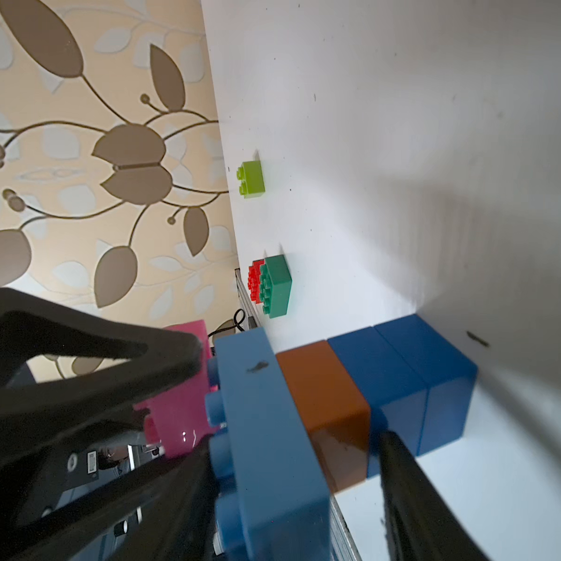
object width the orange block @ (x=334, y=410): 1.7 cm
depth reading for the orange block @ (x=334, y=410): 8.1 cm
